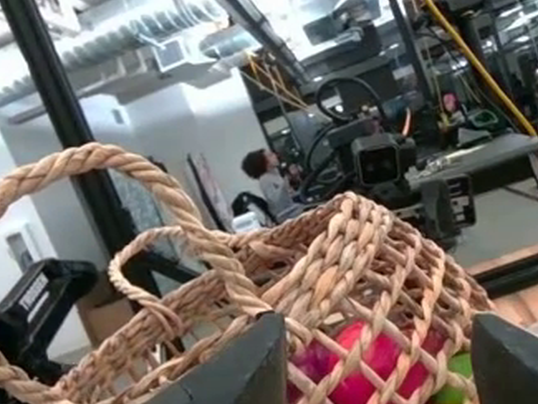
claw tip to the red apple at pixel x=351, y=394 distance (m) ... 0.154
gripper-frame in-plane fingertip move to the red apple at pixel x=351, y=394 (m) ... left: 0.003, down: 0.101
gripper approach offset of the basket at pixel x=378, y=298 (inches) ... 6.1
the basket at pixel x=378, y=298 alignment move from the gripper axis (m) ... right: 0.011, down: 0.069
